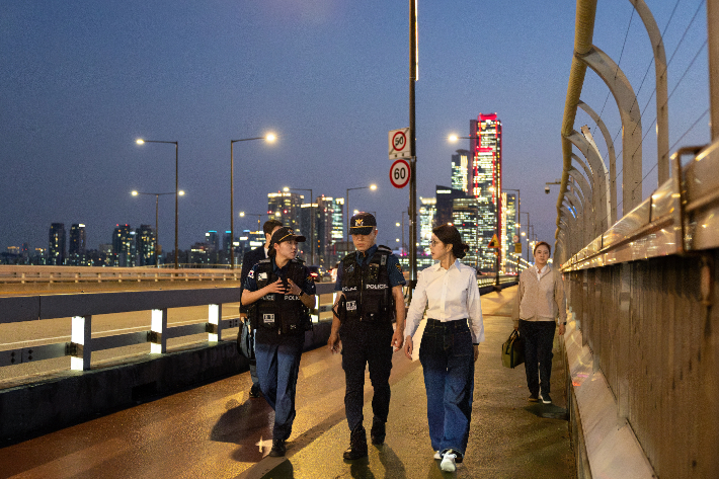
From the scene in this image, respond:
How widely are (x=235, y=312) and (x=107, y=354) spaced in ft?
34.2

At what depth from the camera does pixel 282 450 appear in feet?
18.3

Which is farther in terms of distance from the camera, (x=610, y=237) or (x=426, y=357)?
(x=426, y=357)

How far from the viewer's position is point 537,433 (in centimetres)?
638

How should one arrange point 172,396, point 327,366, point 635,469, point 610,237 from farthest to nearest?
point 327,366 → point 172,396 → point 610,237 → point 635,469

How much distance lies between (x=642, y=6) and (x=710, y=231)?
3080 millimetres

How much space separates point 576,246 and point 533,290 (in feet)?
17.7

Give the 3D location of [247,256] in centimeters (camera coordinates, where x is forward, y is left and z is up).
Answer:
(770, 126, -19)

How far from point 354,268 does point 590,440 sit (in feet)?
8.89

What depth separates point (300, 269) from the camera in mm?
6141

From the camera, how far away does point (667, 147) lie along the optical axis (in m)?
3.66

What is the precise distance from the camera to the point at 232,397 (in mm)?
8234

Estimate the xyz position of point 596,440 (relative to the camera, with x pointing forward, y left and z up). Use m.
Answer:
(3.54, -1.23, -1.04)

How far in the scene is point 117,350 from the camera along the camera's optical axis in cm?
1166

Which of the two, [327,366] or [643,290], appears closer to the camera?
[643,290]

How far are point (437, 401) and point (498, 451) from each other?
2.64 ft

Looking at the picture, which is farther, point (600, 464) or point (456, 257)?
point (456, 257)

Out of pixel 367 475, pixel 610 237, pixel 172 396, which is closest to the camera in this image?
pixel 610 237

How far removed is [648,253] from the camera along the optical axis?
224cm

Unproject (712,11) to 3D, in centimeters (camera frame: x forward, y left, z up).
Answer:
(203, -104, 67)

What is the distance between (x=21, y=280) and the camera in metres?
33.7

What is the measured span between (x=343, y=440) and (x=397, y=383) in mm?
3317

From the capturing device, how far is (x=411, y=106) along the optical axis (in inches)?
596
